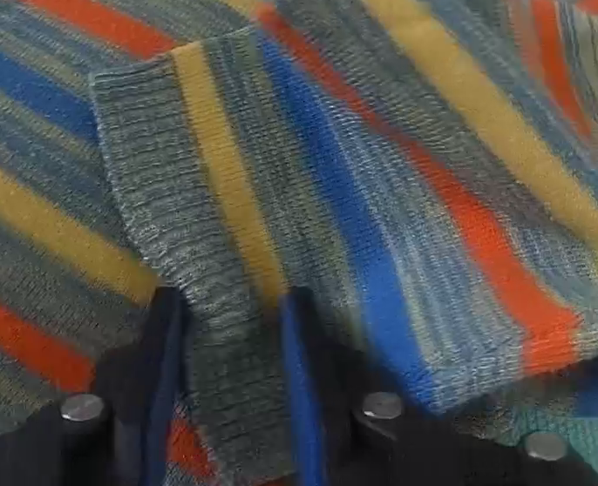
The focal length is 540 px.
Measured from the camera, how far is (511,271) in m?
0.087

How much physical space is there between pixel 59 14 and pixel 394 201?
90mm

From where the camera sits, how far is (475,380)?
8.2 cm

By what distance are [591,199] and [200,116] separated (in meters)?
0.081

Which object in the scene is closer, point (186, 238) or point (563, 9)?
point (186, 238)

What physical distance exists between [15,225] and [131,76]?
4.2 cm

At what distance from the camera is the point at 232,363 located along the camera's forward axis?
10.1 centimetres

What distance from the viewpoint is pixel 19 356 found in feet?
0.303

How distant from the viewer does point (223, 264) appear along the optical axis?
0.105m

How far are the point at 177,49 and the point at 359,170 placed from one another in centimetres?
5.1

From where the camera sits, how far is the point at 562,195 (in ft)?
0.285

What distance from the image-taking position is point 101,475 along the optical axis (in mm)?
66

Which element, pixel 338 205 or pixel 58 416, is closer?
pixel 58 416

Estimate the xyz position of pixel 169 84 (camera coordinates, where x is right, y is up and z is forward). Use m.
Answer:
(-0.028, 0.035, 0.112)

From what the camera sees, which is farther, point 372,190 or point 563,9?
point 563,9

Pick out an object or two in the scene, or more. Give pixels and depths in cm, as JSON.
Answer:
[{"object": "sleeve cuff", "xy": [186, 197], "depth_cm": 10.7}]

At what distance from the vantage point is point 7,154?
101mm

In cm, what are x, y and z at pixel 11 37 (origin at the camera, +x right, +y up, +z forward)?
(-6.8, 4.8, 10.8)
